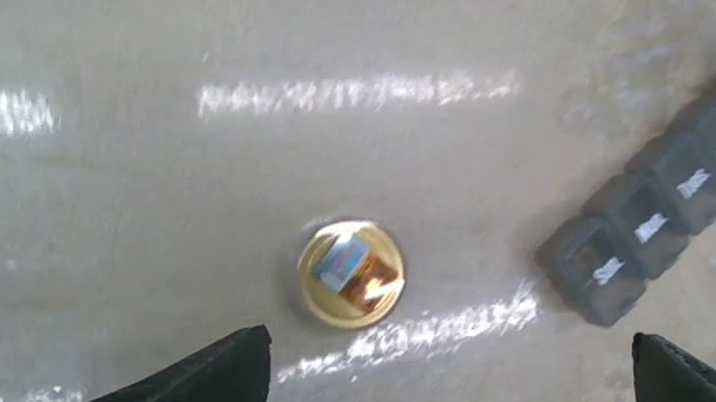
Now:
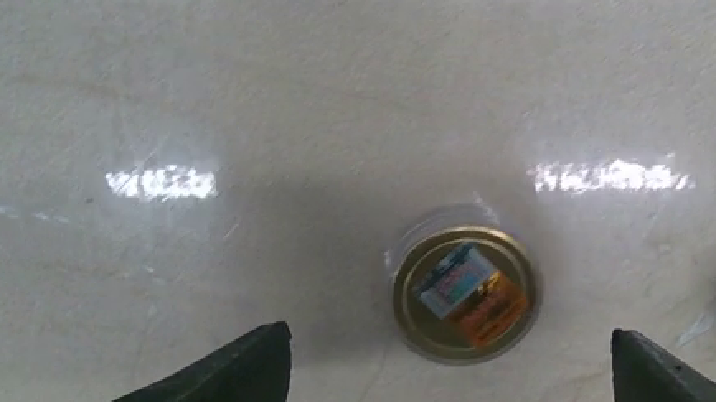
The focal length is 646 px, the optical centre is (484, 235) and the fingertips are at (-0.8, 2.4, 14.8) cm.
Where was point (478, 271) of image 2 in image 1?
[359, 252]
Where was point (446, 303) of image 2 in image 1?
[339, 280]
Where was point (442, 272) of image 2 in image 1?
[333, 256]
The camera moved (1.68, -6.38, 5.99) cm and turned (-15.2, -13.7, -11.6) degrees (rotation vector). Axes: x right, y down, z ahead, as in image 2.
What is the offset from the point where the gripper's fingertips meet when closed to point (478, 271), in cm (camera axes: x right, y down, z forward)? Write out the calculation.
Match in image 1: (359, 252)
Lens distortion: small
Without the rotation = (359, 252) rotated by (15.2, 13.7, 11.6) degrees = (530, 69)
Disparity in y = 69 - 271 = -202 px
Pixels from centre = 69 - 235 = -166 px
Depth = (focal length · move down - pixels from centre · move ahead) / disparity = (646 · (-6.38) - (-166) · 5.99) / (-202) = (-4121.48 - (-994.34)) / (-202) = -3127.14 / (-202) = 15.5 cm
Right of the camera = (x - centre x) · depth / focal length = (478 - 484) · 15.5 / 646 = -0.1 cm
Down from the camera = (y - centre y) · depth / focal length = (271 - 235) · 15.5 / 646 = 0.9 cm
Offset = (right, down, depth) - fingertips = (-0.1, 0.9, 15.5) - (-0.8, 2.4, 14.8) = (0.7, -1.5, 0.7) cm
Would closing now pinch that exact spot? no
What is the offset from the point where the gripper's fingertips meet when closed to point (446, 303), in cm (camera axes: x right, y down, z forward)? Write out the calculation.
Match in image 1: (339, 280)
Lens distortion: small
Without the rotation = (339, 280) rotated by (15.2, 13.7, 11.6) degrees = (506, 94)
Disparity in y = 94 - 303 = -209 px
Pixels from centre = 94 - 235 = -141 px
Depth = (focal length · move down - pixels from centre · move ahead) / disparity = (646 · (-6.38) - (-141) · 5.99) / (-209) = (-4121.48 - (-844.59)) / (-209) = -3276.89 / (-209) = 15.7 cm
Right of the camera = (x - centre x) · depth / focal length = (446 - 484) · 15.7 / 646 = -0.9 cm
Down from the camera = (y - centre y) · depth / focal length = (303 - 235) · 15.7 / 646 = 1.7 cm
Offset = (right, down, depth) - fingertips = (-0.9, 1.7, 15.7) - (-0.8, 2.4, 14.8) = (-0.1, -0.7, 0.9) cm
Would closing now pinch that exact spot? maybe
